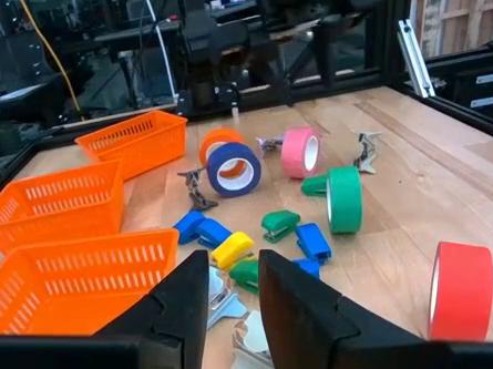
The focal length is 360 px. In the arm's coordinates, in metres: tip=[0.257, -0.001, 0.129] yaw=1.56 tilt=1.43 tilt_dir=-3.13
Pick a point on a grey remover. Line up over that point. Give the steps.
Grey remover: pixel (248, 354)
Spot straight below the gripper: below the picture
Error right in the picture ≈ -0.001 m
Error up in the picture ≈ 0.072 m
Picture right, in the arm's axes = (cos(yaw), sin(yaw)) = (cos(1.56), sin(1.56)) = (0.011, 1.000)
Picture up, in the arm's axes = (-sin(yaw), cos(yaw)) = (-1.000, 0.011)
Move = error right × picture right + error up × picture up = -0.001 × (0.011, 1.000) + 0.072 × (-1.000, 0.011) = (-0.072, 0.000) m
Target = tip + move = (0.257, -0.001) + (-0.072, 0.000) = (0.185, -0.001) m
Distance to move = √((-0.072)² + 0.000²) = 0.072 m
Lined up already (within 0.02 m)? 0.072 ≥ 0.02, so no
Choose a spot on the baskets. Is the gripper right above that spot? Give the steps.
Baskets: pixel (76, 290)
Spot straight below the gripper: below the picture
Error right in the picture ≈ -0.148 m
Error up in the picture ≈ 0.162 m
Picture right, in the arm's axes = (cos(yaw), sin(yaw)) = (cos(1.56), sin(1.56)) = (0.011, 1.000)
Picture up, in the arm's axes = (-sin(yaw), cos(yaw)) = (-1.000, 0.011)
Move = error right × picture right + error up × picture up = -0.148 × (0.011, 1.000) + 0.162 × (-1.000, 0.011) = (-0.164, -0.146) m
Target = tip + move = (0.257, -0.001) + (-0.164, -0.146) = (0.093, -0.147) m
Distance to move = √((-0.164)² + (-0.146)²) = 0.220 m
Lined up (within 0.02 m)? 0.220 ≥ 0.02, so no
